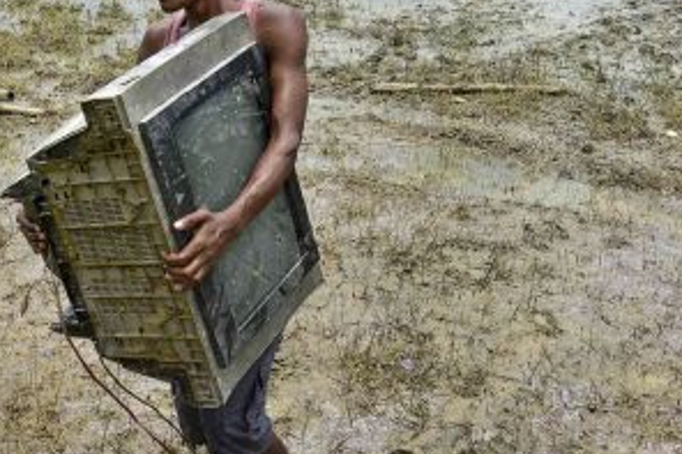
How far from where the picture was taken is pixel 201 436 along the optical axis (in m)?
2.60

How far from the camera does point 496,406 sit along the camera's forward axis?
3846 mm

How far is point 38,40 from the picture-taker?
8932 mm

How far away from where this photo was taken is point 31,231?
6.96 feet

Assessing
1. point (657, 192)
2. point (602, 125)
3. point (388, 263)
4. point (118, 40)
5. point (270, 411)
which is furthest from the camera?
point (118, 40)

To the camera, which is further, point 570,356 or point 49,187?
point 570,356

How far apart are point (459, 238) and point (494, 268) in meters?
0.40

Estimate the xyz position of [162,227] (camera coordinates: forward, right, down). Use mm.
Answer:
(1855, -371, 0)

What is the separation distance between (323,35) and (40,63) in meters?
2.99

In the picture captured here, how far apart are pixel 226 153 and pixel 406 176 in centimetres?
428

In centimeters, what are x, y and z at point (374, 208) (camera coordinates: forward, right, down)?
(566, 19, -12)

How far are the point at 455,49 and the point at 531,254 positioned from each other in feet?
14.3

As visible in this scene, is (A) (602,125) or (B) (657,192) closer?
(B) (657,192)

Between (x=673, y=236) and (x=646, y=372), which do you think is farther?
(x=673, y=236)

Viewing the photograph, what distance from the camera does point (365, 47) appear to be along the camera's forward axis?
9162mm

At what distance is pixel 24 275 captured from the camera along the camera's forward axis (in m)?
4.68

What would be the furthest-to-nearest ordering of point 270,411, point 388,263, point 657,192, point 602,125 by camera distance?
point 602,125 → point 657,192 → point 388,263 → point 270,411

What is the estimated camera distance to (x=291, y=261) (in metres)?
2.42

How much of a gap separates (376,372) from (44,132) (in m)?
3.90

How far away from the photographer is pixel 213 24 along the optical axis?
78.8 inches

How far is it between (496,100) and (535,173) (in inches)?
55.9

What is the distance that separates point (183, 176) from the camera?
1.88 metres

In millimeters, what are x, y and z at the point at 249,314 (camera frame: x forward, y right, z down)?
(2222, -225, 210)
